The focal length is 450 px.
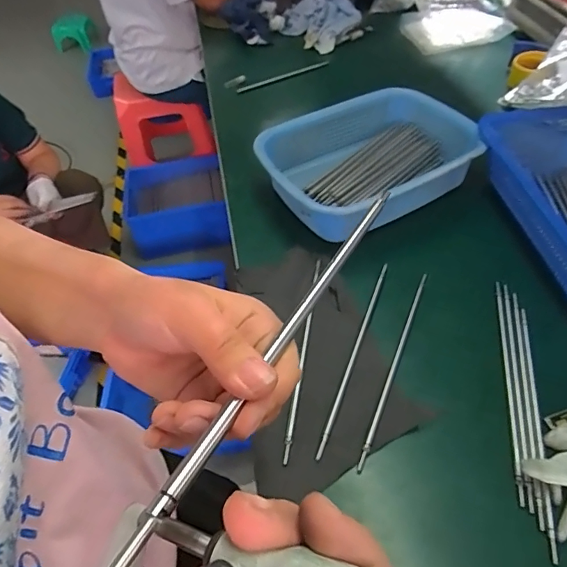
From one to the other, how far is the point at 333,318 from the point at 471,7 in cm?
96.9

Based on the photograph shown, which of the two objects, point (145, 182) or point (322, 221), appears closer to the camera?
point (322, 221)

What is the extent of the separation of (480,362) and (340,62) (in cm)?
84.5

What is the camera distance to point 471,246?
634 mm

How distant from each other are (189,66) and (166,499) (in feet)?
4.540

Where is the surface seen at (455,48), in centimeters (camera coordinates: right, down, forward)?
(41.5, -56.7, 102.1)

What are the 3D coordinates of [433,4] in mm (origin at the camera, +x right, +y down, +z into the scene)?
(388, -722, 1089)

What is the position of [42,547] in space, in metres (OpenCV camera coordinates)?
(-0.124, 0.136, 0.253)

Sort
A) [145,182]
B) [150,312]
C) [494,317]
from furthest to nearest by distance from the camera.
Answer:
[145,182] > [494,317] > [150,312]

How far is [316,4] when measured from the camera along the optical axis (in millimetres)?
1118

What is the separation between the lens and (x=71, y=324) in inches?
10.23

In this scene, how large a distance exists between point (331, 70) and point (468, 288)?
28.88 inches

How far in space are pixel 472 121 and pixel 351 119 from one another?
0.676 ft

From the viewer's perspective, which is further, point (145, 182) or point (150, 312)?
point (145, 182)

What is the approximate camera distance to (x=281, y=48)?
1118mm

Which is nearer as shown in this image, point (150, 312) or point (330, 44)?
point (150, 312)

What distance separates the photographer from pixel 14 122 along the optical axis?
124.7 centimetres

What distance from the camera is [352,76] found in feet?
3.515

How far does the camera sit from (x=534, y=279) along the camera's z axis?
583mm

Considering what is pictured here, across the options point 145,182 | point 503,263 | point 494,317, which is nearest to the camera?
point 494,317

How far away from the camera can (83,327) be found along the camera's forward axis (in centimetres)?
25.3

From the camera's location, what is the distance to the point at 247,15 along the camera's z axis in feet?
3.594

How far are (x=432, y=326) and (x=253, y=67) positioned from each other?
34.92 inches
